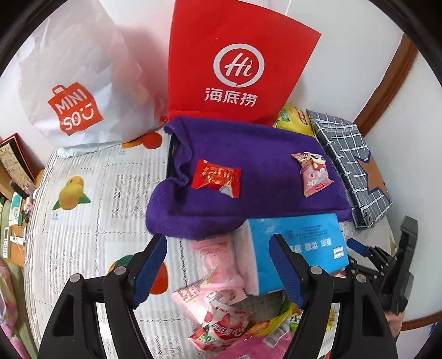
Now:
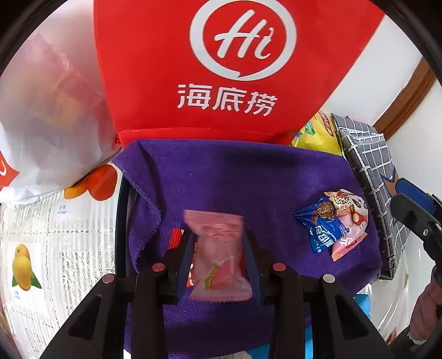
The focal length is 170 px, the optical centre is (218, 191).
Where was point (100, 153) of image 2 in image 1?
[153, 123]
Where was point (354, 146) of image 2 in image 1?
[320, 129]
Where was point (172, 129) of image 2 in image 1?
[200, 112]
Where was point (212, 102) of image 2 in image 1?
[222, 98]
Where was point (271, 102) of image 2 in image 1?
[254, 99]
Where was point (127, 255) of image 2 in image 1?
[174, 165]
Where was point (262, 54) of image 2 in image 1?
[247, 73]
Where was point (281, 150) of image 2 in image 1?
[263, 128]
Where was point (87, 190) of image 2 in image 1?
[141, 143]
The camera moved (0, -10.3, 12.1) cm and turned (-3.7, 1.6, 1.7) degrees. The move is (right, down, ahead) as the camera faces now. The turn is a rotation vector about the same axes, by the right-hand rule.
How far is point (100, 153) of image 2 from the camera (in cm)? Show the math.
Same point in image 1: (153, 123)
Lens distortion: too large to triangulate
Depth by eye ≈ 16.6 cm
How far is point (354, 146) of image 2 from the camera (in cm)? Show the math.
Same point in image 1: (320, 129)
Lens distortion: too large to triangulate
Depth by eye ≈ 21.7 cm
